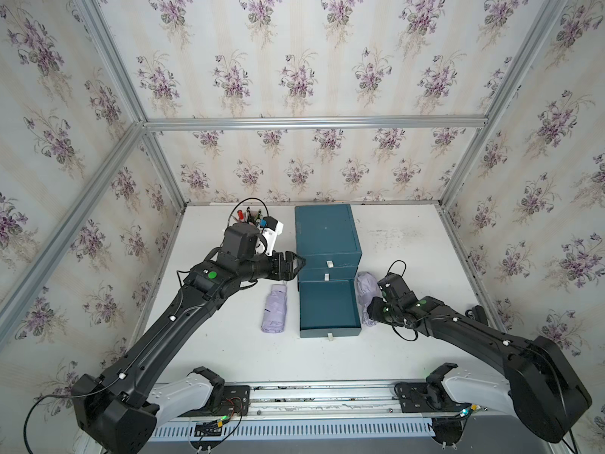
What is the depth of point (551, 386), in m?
0.440
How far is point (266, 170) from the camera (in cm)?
115.2
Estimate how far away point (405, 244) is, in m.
1.100
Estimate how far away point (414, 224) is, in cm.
116.7
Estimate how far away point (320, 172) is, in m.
1.159
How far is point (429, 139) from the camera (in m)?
1.054
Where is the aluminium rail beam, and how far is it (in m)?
(351, 400), 0.761 m
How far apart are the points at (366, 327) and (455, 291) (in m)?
0.357
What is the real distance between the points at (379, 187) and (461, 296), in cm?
54.1
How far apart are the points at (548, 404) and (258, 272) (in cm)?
52.7
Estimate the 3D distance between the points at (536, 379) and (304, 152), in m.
0.925
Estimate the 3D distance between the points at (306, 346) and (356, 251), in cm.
33.0
